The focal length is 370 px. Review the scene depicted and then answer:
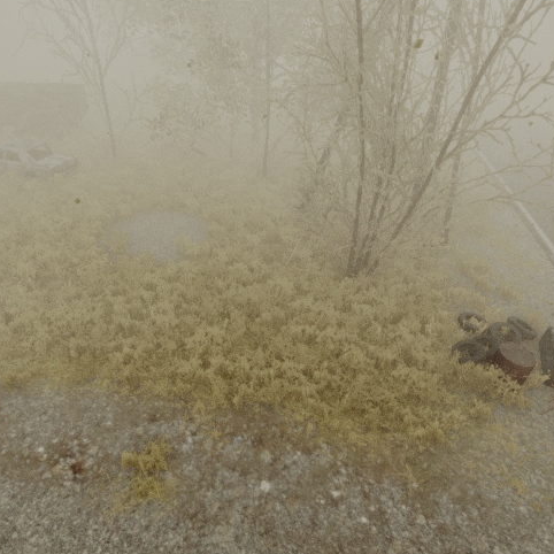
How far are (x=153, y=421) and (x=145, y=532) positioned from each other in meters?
1.66

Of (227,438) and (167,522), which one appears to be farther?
(227,438)

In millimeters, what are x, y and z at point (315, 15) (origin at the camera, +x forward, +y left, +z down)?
(7314, -768, -5332)

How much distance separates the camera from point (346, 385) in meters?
6.84

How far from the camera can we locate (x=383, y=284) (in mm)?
9816

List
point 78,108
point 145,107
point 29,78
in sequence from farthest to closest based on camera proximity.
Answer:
point 29,78 → point 145,107 → point 78,108

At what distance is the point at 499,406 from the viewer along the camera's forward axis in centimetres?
716

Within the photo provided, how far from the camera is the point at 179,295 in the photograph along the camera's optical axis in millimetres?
8949

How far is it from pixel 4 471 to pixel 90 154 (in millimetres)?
13577

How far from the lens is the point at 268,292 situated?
359 inches

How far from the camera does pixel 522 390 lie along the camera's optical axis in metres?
7.26

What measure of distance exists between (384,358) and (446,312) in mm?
2355

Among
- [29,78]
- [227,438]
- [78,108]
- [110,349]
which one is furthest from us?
[29,78]

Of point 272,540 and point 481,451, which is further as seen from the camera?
point 481,451

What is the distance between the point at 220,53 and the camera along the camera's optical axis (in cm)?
1300

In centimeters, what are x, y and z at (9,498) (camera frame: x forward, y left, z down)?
(510, 381, 314)

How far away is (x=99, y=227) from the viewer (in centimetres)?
1106

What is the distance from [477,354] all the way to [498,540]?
318 centimetres

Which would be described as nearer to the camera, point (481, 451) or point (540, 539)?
point (540, 539)

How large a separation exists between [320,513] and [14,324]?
6835 mm

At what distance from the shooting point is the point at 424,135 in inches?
310
